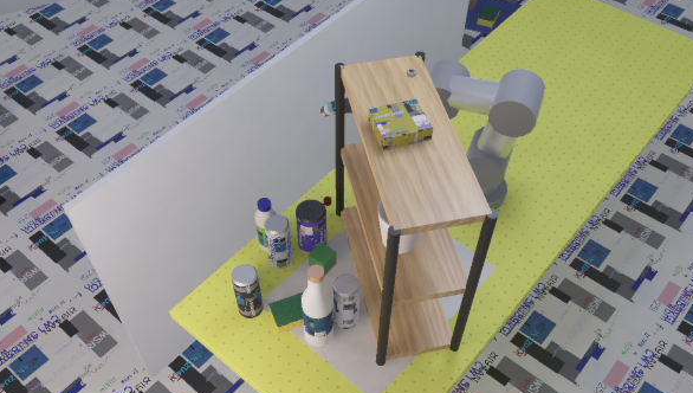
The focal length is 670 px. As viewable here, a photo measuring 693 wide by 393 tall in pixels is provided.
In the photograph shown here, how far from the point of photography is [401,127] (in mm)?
1119

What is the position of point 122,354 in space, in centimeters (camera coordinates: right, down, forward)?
(-71.8, 50.6, 212.7)

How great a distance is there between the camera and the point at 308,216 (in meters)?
1.434

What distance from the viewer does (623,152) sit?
5.681 ft

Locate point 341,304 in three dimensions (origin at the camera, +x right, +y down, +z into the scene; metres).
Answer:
(-0.011, 0.213, 1.322)

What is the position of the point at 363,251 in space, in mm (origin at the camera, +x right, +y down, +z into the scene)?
(38, 123, 1504)

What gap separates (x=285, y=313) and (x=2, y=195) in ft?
5.518

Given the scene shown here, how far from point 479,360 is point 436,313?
808 millimetres

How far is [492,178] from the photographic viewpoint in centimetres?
151.1

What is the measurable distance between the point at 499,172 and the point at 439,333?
381mm

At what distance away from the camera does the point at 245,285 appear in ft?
4.298

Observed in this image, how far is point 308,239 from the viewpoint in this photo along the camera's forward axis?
4.833 ft

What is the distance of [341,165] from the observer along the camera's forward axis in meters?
1.455

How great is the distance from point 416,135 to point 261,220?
0.465 metres

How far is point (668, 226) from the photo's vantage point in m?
2.479

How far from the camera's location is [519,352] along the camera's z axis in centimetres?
214.8

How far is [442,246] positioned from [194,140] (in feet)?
2.365
